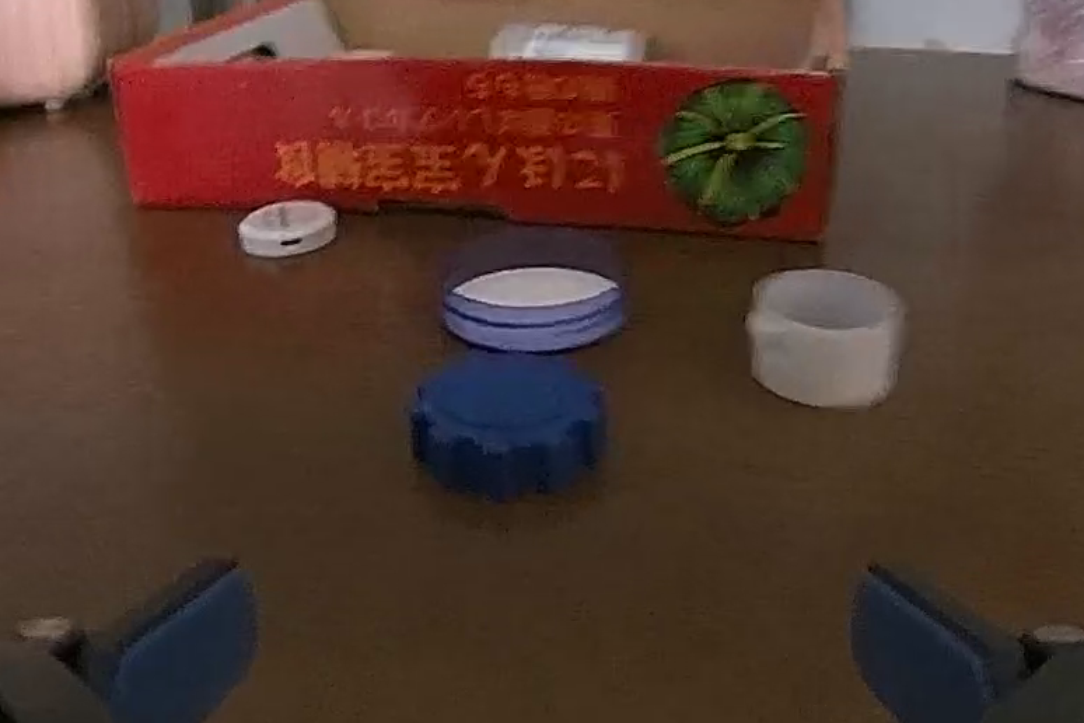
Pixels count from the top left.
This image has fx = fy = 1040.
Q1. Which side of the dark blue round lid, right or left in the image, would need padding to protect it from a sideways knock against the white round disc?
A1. left

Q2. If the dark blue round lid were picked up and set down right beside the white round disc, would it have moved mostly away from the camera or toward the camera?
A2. away from the camera

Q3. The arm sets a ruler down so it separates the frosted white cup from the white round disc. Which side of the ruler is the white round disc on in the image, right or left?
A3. left

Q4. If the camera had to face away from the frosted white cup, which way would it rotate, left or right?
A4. left

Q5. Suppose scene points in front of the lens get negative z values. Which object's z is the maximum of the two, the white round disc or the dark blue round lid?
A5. the dark blue round lid

